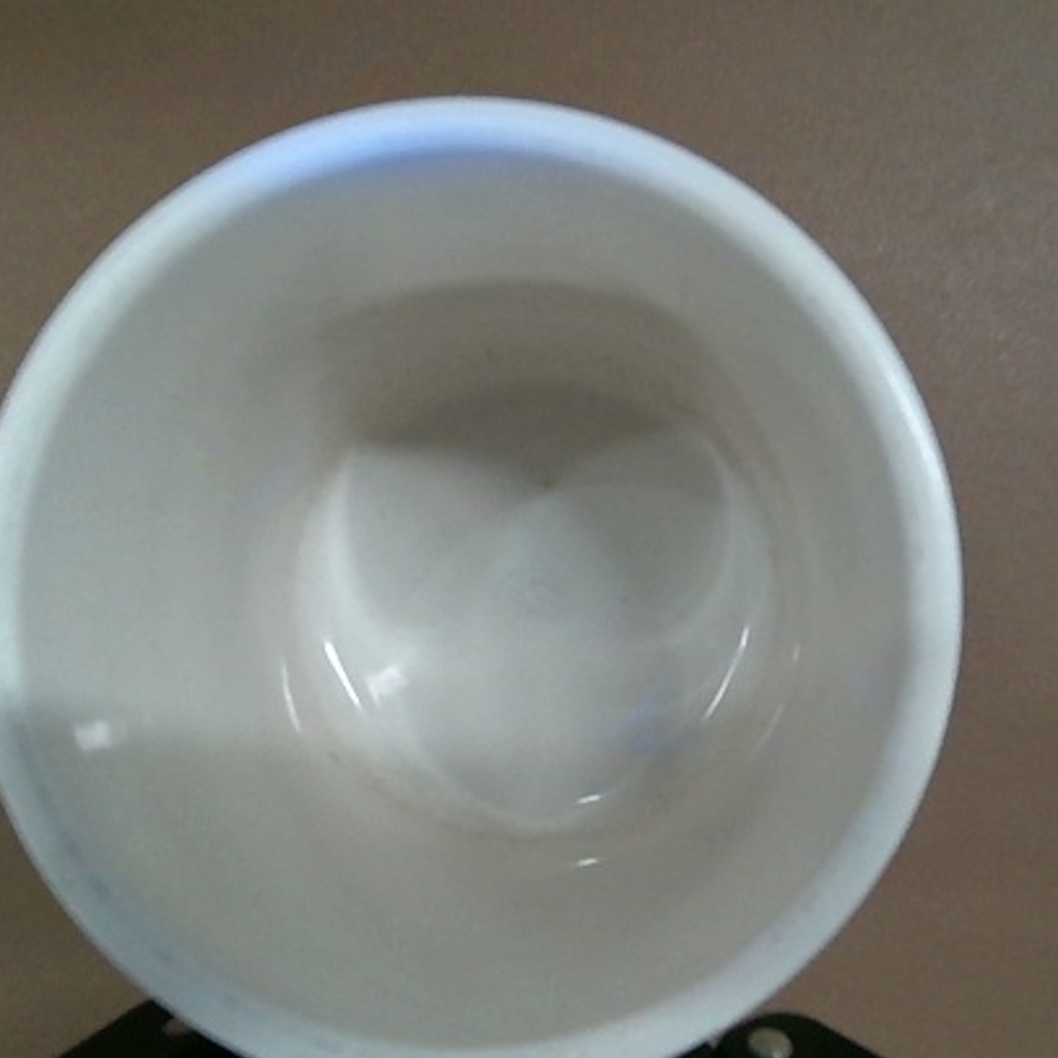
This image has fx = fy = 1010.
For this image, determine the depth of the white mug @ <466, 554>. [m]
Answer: 0.182
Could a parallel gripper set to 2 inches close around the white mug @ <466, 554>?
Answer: Nope
